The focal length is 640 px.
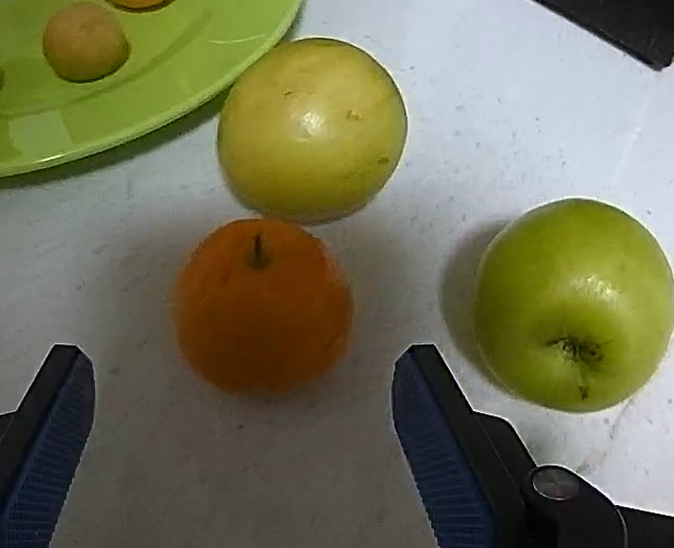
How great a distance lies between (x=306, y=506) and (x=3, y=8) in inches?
9.28

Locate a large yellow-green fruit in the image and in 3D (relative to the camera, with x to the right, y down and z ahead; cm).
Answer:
(312, 128), at (-0.6, -3.5, 15.4)

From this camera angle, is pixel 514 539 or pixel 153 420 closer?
pixel 514 539

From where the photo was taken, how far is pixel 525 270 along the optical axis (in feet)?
0.437

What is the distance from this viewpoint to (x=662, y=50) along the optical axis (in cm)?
23.6

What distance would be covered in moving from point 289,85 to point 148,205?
0.199 feet

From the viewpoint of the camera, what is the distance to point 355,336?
0.547 ft

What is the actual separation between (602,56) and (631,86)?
0.020 meters

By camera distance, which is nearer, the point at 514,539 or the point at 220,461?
the point at 514,539

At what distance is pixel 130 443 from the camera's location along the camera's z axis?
145 millimetres

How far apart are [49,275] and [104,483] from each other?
0.064m

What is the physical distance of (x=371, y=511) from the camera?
141mm

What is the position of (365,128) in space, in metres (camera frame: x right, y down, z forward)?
(0.007, -0.035, 0.156)

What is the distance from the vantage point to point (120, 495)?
5.39 inches

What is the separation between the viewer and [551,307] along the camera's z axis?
0.130 meters

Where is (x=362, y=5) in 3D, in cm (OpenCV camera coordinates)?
(1.3, -11.2, 25.5)

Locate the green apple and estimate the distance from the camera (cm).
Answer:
[575,301], 12.8 cm

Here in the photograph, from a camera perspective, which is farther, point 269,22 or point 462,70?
point 462,70

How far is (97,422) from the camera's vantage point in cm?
14.7
